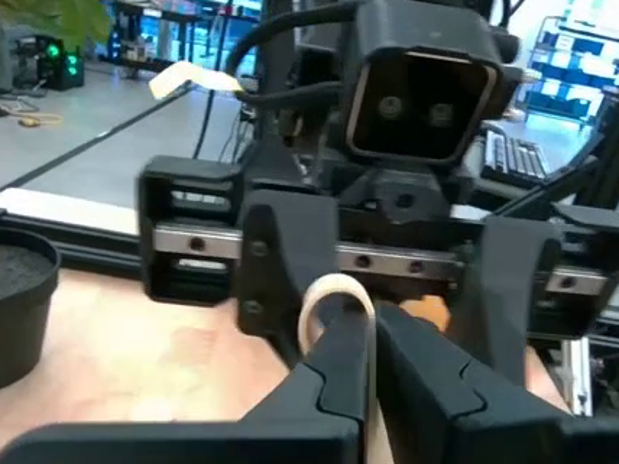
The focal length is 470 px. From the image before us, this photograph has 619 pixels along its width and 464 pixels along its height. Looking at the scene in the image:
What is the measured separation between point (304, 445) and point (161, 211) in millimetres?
148

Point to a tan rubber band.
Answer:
(336, 299)

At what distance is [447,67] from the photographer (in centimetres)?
14.8

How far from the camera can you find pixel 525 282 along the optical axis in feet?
0.483

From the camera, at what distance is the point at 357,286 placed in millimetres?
113

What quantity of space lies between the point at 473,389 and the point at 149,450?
45 millimetres

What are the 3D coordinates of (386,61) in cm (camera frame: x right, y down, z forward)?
(2.4, -5.3, 14.6)

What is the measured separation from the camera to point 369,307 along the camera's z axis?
0.102 m

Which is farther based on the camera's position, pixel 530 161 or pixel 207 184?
pixel 530 161

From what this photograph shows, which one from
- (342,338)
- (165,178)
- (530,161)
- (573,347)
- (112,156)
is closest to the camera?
(342,338)

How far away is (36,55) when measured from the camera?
443.0 cm

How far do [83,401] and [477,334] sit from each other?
0.361 meters

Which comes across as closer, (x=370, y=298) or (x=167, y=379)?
(x=370, y=298)

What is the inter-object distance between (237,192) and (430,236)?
73 millimetres

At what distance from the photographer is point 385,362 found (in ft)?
0.295

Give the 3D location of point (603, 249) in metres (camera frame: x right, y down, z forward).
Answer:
(0.110, 0.006, 0.171)

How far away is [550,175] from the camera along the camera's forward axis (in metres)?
0.512

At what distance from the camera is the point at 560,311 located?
0.636ft
